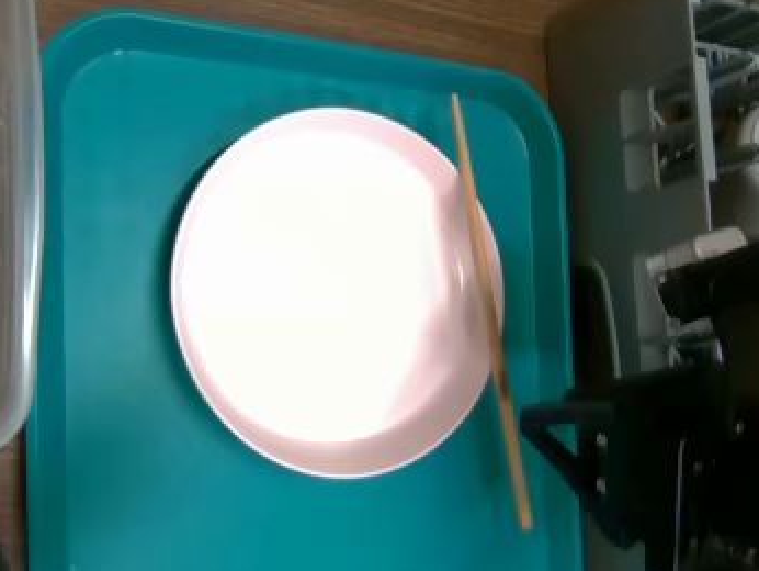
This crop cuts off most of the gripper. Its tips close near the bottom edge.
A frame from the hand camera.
Prompt: How close are the fingertips to the plate seen at (325, 306), distance-wise?
Response: Approximately 280 millimetres.

Prompt: Forward distance along the gripper's pointing direction, fingertips to the wooden chopstick seen at (461, 135)?
Response: Approximately 344 millimetres.

Prompt: Is the wooden chopstick seen at (461, 135) left or right of the gripper, and by how much?
Response: 65 millimetres right.

